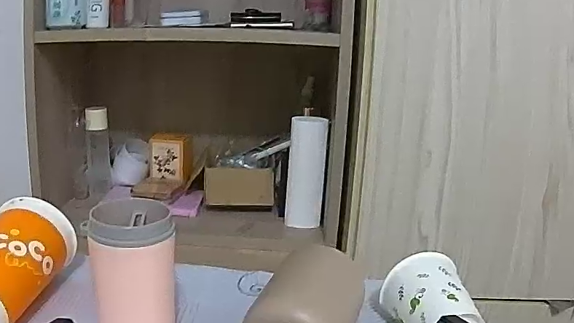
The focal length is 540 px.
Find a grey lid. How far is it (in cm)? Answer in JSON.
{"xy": [109, 229], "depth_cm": 34.3}
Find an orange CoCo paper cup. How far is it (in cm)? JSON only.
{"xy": [28, 242], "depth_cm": 42.4}
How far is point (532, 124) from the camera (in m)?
0.66
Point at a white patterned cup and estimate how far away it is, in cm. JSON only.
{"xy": [421, 292], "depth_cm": 40.8}
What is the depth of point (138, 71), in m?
1.00
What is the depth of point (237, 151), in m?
1.04
